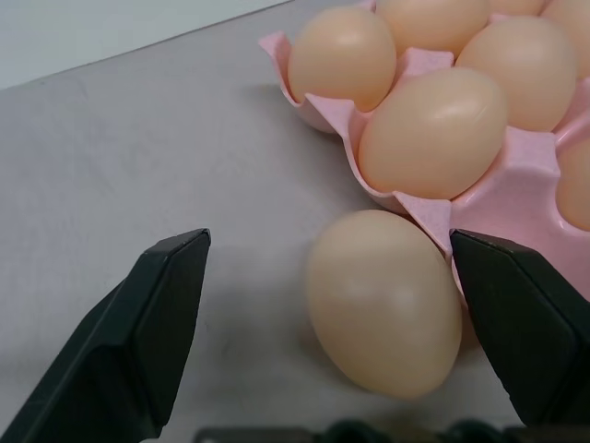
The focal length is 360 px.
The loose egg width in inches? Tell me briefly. The estimated width of the loose egg is 1.5 in.
